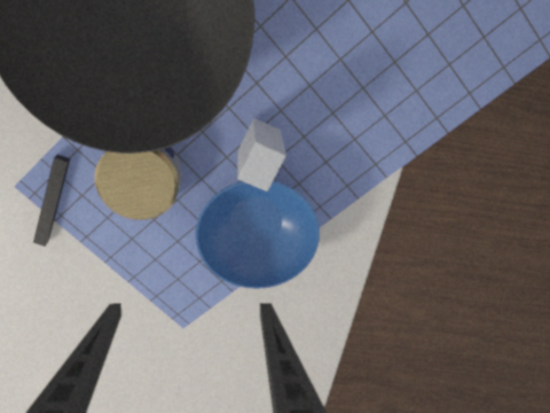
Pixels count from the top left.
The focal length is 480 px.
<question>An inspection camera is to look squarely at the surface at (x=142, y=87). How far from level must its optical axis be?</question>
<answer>around 58 deg</answer>
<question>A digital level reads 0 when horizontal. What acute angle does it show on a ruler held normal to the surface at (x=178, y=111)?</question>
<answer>around 39 deg</answer>
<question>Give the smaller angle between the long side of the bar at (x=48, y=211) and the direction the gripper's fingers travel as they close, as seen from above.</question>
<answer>around 69 deg</answer>
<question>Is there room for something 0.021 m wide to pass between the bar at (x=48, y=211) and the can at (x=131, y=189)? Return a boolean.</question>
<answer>true</answer>
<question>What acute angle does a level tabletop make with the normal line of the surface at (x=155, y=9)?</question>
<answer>around 90 deg</answer>
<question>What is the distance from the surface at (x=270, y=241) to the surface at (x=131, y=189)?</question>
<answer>around 0.166 m</answer>
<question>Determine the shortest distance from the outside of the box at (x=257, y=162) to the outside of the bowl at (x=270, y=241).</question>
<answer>around 0.004 m</answer>
